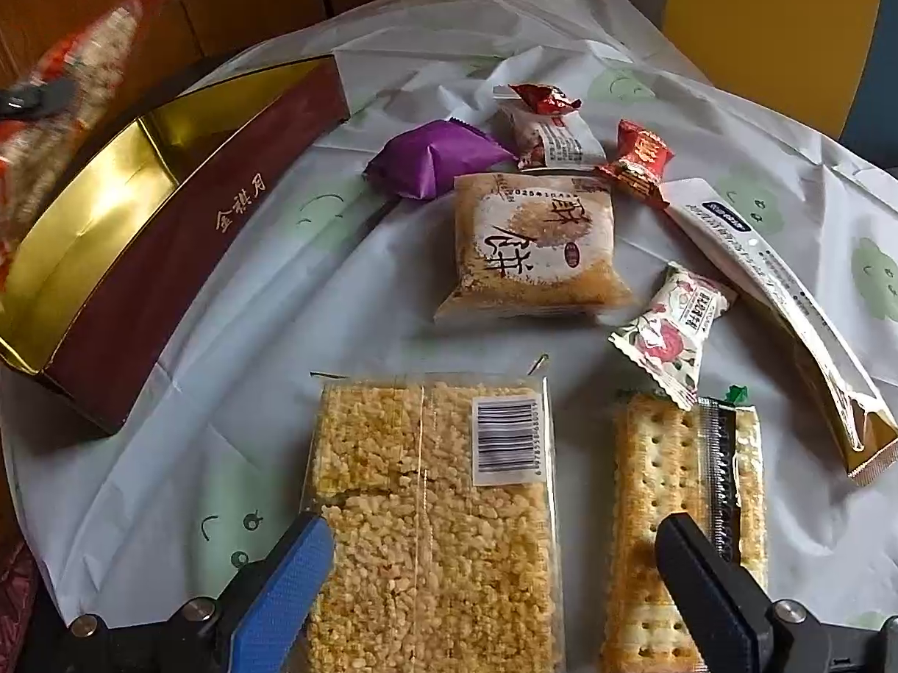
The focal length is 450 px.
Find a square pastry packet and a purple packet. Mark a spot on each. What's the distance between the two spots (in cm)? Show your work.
Square pastry packet: pixel (533, 243), depth ≈ 16.0 cm
Purple packet: pixel (437, 159), depth ≈ 19.6 cm
Offset in the image plane ≈ 7.0 cm
Depth offset = 19.6 − 16.0 = 3.6 cm
Distance = √(offset in the image plane² + depth offset²) = √(7.0² + 3.6²) = 7.9 cm
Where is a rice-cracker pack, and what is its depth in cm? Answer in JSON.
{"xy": [430, 538], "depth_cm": 11.5}
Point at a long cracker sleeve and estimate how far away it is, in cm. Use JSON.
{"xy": [655, 476], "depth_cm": 12.5}
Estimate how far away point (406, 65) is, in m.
0.312
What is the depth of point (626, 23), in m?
0.518
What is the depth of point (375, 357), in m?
0.166
